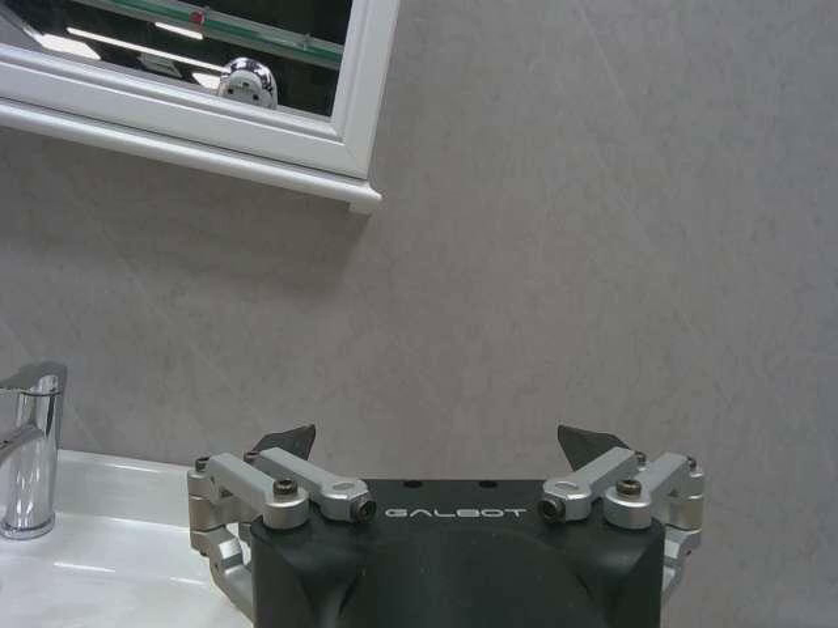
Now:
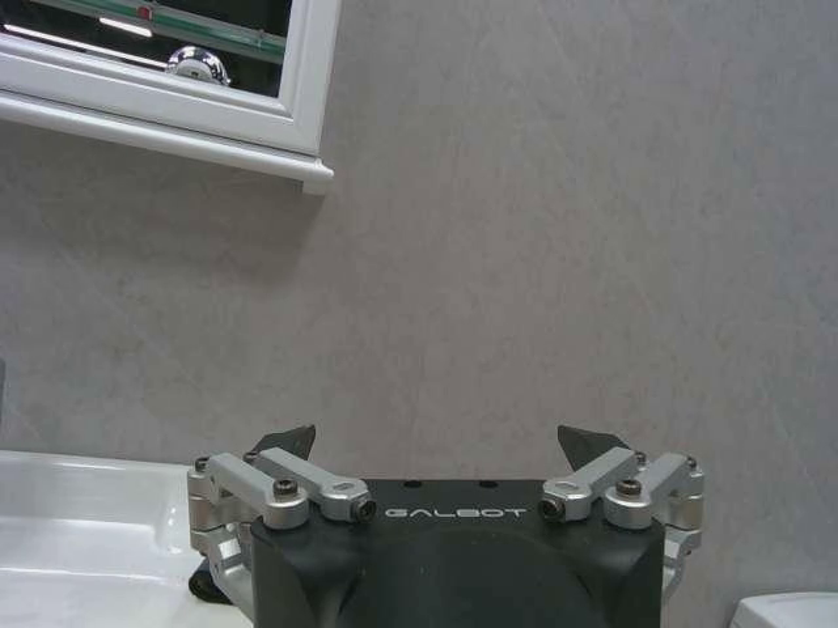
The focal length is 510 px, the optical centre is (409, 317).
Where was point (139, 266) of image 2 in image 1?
[191, 279]
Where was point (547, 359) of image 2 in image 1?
[586, 382]
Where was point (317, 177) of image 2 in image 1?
[364, 199]
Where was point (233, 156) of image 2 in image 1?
[286, 179]
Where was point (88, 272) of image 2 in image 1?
[143, 284]
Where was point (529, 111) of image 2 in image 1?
[577, 134]
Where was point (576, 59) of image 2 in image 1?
[627, 81]
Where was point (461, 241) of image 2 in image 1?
[503, 262]
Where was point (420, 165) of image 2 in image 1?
[466, 186]
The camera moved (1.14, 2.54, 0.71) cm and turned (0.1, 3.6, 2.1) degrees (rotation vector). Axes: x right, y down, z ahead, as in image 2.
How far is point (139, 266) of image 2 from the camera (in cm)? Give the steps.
Match in image 1: (191, 279)
Lens distortion: small
Without the rotation = (191, 279) rotated by (-0.1, -3.6, -2.1) degrees = (151, 288)
Disparity in y = 288 - 266 = 22 px
Pixels from centre = 288 - 317 = -29 px
Depth = (focal length · move down - pixels from centre · move ahead) / disparity = (510 · 2.54 - (-29) · 0.71) / 22 = (1295.4 - (-20.59)) / 22 = 1315.99 / 22 = 59.8 cm
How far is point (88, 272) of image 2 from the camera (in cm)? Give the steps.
Match in image 1: (143, 284)
Lens distortion: small
Without the rotation = (143, 284) rotated by (-0.1, -3.6, -2.1) degrees = (100, 294)
Disparity in y = 294 - 272 = 22 px
Pixels from centre = 294 - 317 = -23 px
Depth = (focal length · move down - pixels from centre · move ahead) / disparity = (510 · 2.54 - (-23) · 0.71) / 22 = (1295.4 - (-16.33)) / 22 = 1311.73 / 22 = 59.6 cm
